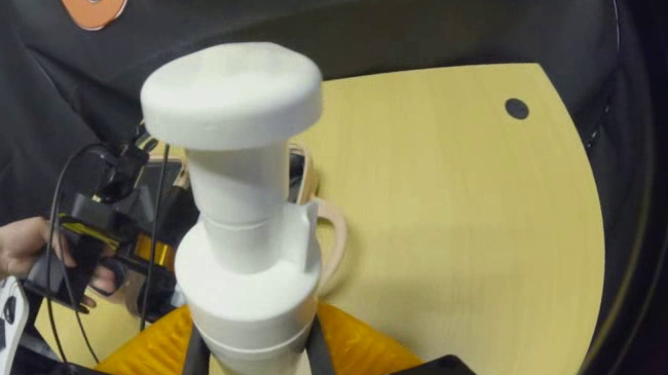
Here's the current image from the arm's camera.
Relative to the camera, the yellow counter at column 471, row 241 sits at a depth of 44.7 cm.
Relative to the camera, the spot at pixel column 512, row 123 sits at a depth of 52.4 cm.
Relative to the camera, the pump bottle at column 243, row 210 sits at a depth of 6.8 cm.
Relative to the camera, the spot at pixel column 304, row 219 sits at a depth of 8.6 cm.
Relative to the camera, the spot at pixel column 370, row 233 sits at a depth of 50.0 cm.
